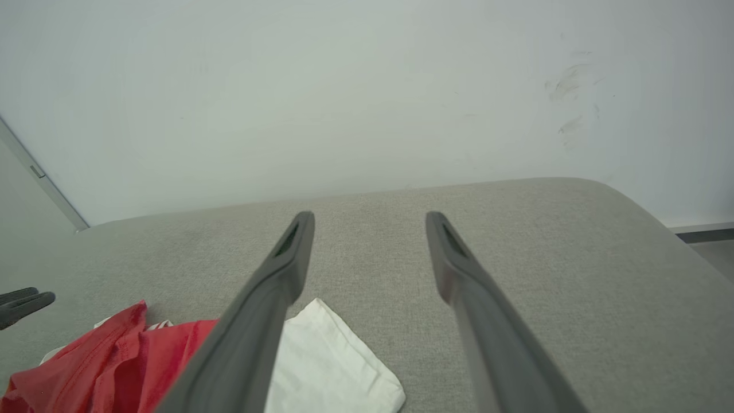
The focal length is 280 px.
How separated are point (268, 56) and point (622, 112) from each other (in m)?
0.734

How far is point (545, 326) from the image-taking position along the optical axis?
252mm

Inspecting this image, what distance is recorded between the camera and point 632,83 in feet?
1.717

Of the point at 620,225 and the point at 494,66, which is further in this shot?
the point at 494,66

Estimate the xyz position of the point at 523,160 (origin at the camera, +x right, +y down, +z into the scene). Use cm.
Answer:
(35.9, -9.6, 63.0)

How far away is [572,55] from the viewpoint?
0.512 metres

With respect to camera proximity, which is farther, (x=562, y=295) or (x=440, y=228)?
(x=562, y=295)

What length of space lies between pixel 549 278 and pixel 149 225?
27.06 inches

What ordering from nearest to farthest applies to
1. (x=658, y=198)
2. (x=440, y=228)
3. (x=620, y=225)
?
1. (x=440, y=228)
2. (x=620, y=225)
3. (x=658, y=198)

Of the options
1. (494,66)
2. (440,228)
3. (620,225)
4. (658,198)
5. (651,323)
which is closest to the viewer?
(440,228)

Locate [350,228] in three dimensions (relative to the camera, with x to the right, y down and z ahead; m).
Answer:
(-0.022, 0.037, 0.417)

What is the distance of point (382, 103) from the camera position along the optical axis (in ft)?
1.950

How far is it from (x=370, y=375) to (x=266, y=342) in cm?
20.3

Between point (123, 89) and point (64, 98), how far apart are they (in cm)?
18.4

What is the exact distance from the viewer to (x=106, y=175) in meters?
0.768

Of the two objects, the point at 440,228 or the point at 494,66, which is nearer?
the point at 440,228

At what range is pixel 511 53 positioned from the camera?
52.2 centimetres

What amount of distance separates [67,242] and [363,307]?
67.9cm

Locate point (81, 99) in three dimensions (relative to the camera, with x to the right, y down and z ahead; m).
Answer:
(-0.698, -0.254, 0.652)

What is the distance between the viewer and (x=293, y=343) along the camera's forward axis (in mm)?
262

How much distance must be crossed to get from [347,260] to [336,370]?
136 mm

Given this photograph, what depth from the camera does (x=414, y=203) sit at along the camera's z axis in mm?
455

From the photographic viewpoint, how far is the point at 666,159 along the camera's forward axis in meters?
0.593
